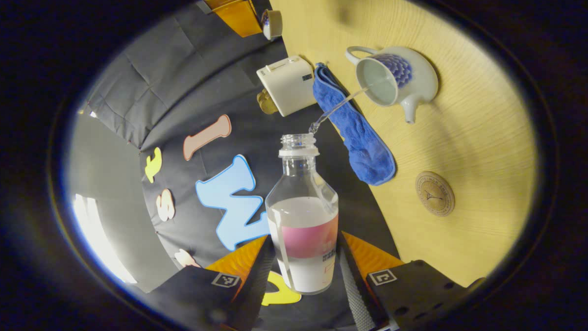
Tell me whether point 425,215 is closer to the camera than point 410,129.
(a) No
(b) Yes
a
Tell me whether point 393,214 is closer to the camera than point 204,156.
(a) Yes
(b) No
a
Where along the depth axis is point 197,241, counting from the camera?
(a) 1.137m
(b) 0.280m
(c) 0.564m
c
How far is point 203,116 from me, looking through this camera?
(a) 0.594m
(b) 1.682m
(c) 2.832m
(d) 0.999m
a
